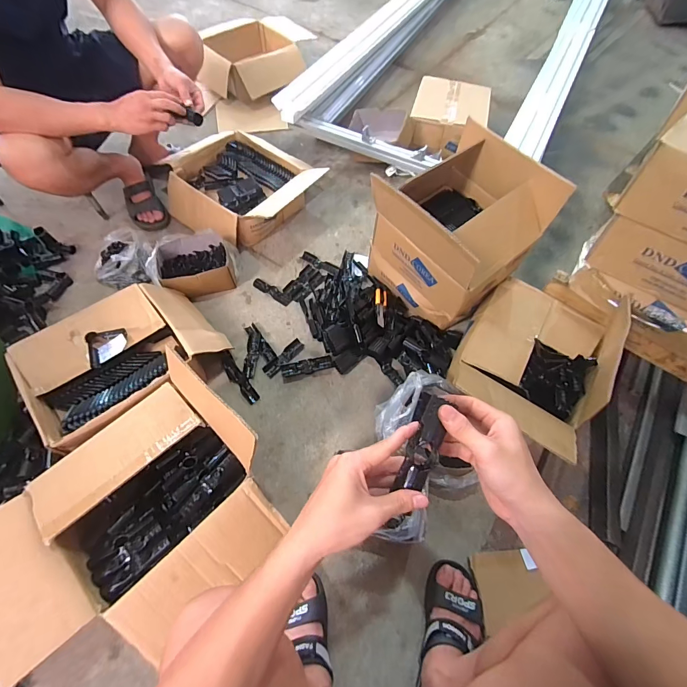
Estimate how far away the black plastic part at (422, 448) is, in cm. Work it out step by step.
Endpoints: (438, 395), (409, 490)
True size: about 11.2 cm
Size in the image = sqrt((438 - 409)^2 + (490 - 395)^2) = 99 px
Focal length: about 370 px
Distance = focal length * true size / size in the image = 370 * 11.2 / 99 = 41.9 cm
